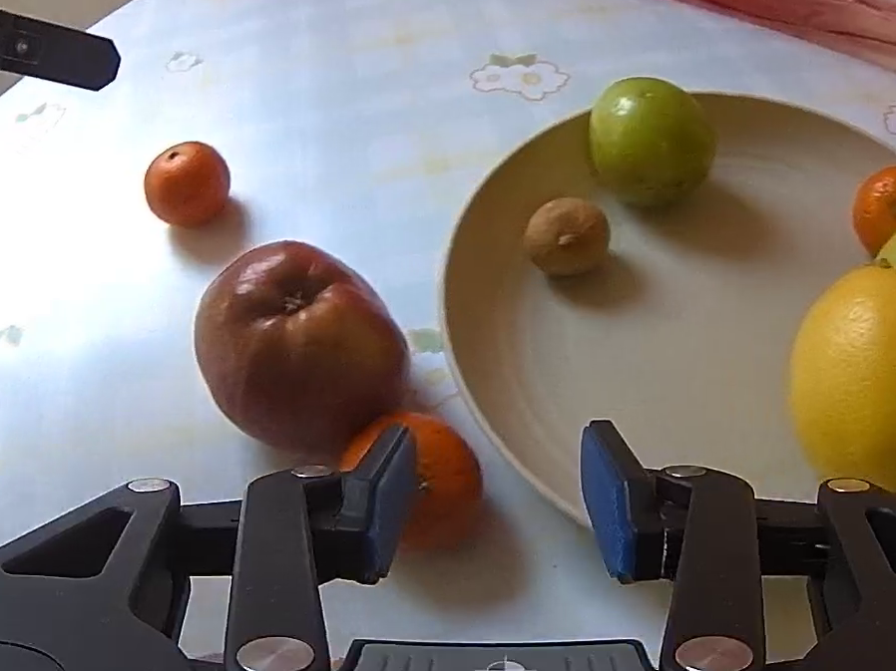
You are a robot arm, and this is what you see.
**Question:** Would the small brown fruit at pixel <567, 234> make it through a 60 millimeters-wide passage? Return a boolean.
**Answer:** True

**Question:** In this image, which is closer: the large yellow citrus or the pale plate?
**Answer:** The closer one is the large yellow citrus.

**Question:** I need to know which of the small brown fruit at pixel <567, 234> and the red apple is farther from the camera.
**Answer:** Farther: the small brown fruit

